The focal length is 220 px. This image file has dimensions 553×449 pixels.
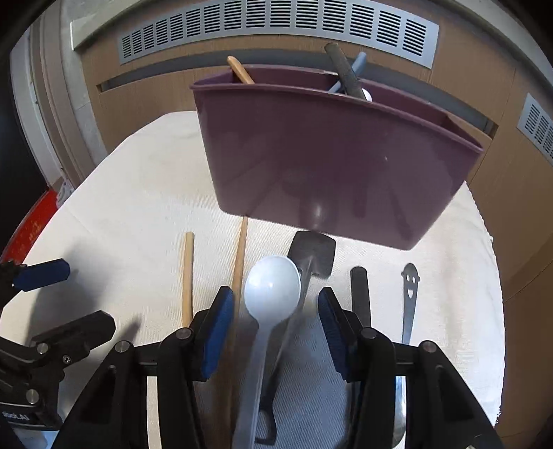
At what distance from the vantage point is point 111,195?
0.193m

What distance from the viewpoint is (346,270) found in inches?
5.67

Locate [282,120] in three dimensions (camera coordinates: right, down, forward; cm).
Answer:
(0.3, -5.5, 10.6)

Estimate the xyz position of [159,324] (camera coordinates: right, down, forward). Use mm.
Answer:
(-75, 63, 113)

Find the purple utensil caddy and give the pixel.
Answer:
(333, 163)

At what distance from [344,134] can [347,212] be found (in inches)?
2.29

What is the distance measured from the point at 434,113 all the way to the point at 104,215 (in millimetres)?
324

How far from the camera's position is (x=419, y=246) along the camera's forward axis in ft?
0.519

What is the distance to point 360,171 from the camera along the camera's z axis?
0.117 meters

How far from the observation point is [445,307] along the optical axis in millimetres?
117

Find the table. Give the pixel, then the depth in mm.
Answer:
(112,194), 194 mm

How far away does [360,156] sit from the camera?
0.359 feet

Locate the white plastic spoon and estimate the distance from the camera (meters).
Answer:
(272,289), 0.127 meters

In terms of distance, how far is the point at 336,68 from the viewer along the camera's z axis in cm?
12.3

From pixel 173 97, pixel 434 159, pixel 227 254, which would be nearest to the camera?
pixel 434 159

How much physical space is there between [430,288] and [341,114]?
0.460 ft

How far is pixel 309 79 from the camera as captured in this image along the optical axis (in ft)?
0.474

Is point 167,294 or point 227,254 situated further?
point 227,254

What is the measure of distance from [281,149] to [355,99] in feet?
0.170

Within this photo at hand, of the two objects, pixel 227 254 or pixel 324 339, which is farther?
pixel 227 254
